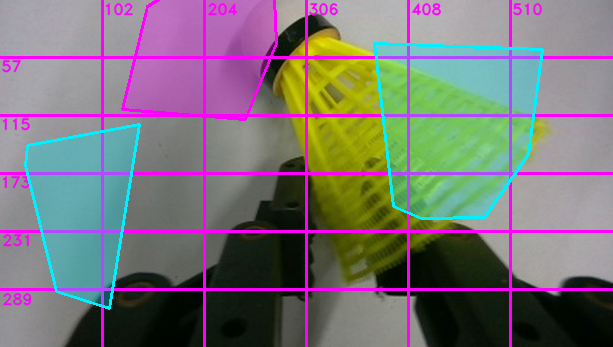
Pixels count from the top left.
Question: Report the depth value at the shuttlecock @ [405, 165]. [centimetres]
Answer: 6.5 centimeters

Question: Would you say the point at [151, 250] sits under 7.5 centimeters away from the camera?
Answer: No

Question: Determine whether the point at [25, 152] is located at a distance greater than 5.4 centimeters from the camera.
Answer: Yes

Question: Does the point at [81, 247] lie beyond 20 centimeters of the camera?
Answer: No

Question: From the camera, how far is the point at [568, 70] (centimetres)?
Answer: 11.9 centimeters

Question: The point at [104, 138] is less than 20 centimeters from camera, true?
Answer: Yes

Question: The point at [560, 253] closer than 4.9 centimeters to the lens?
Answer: No

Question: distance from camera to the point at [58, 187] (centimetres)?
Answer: 10.4 centimeters

